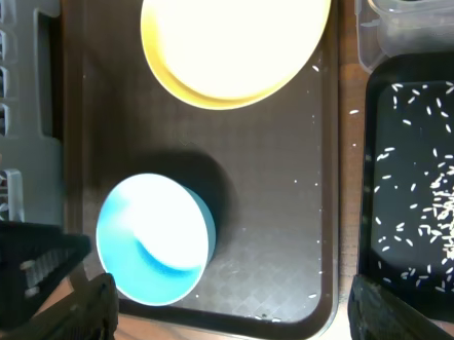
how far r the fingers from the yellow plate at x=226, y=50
278 millimetres
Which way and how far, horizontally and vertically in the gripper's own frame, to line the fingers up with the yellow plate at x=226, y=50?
left by 4 millimetres, then up by 52 millimetres
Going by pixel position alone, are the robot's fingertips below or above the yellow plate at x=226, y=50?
below
